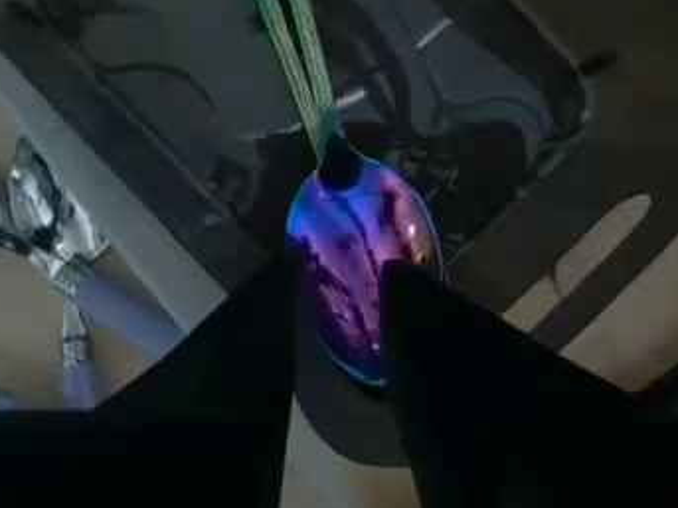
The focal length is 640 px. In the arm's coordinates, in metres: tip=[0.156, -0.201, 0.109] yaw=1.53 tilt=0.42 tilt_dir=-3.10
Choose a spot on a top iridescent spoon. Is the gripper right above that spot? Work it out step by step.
Top iridescent spoon: at (358, 226)
Spot straight below the gripper: (338, 274)
Offset right in the picture ~ 0.006 m
Offset up in the picture ~ 0.011 m
Picture right, in the arm's axes = (cos(yaw), sin(yaw)) = (cos(1.53), sin(1.53)) = (0.041, 0.999)
Picture up, in the arm's axes = (-sin(yaw), cos(yaw)) = (-0.999, 0.041)
Move = offset right * picture right + offset up * picture up = 0.006 * (0.041, 0.999) + 0.011 * (-0.999, 0.041) = (-0.011, 0.006) m
Target = tip + move = (0.156, -0.201) + (-0.011, 0.006) = (0.145, -0.195) m
Distance to move = sqrt((-0.011)**2 + 0.006**2) = 0.013 m
Lined up (within 0.02 m)? 0.013 < 0.02, so yes
